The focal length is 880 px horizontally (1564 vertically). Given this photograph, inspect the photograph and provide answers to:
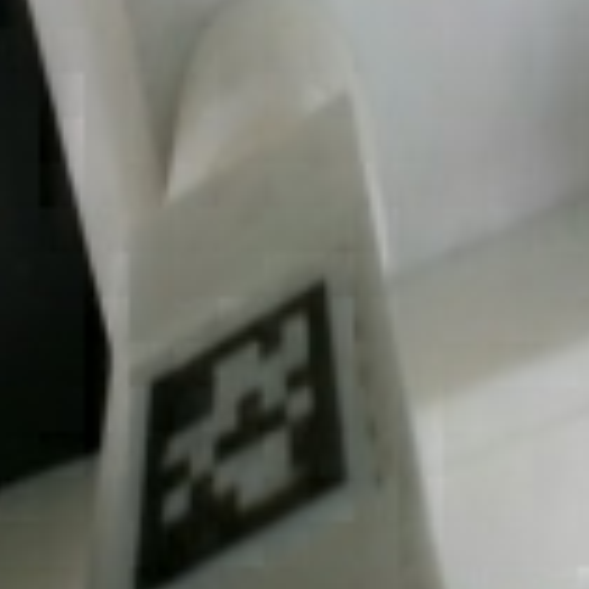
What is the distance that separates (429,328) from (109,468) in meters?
0.070

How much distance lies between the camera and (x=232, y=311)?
0.317ft

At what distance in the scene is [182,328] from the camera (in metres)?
0.099

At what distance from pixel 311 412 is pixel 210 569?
13mm

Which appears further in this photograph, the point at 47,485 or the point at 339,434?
the point at 47,485

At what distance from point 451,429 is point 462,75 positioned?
0.035 metres

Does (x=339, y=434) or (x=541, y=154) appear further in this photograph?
(x=541, y=154)

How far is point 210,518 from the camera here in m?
0.081

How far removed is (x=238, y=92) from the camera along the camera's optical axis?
0.126 metres

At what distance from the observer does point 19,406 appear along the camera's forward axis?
0.166 m

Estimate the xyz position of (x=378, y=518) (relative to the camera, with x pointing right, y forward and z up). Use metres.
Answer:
(0.007, 0.073, -0.010)

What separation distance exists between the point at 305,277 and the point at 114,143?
0.045 meters

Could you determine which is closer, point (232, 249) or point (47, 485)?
point (232, 249)

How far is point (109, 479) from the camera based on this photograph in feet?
0.295

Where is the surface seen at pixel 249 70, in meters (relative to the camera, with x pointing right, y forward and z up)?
(-0.007, 0.129, 0.018)

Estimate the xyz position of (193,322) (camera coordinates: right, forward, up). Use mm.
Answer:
(-11, 99, -2)

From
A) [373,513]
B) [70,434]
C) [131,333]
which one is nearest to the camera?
[373,513]

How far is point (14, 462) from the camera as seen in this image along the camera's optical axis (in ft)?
0.554

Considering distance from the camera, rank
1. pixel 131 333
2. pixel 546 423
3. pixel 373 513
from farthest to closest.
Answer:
1. pixel 546 423
2. pixel 131 333
3. pixel 373 513

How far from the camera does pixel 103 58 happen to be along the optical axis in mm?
130

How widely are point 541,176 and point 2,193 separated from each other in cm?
9.4

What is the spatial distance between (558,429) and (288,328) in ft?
0.200

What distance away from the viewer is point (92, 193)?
0.126 meters
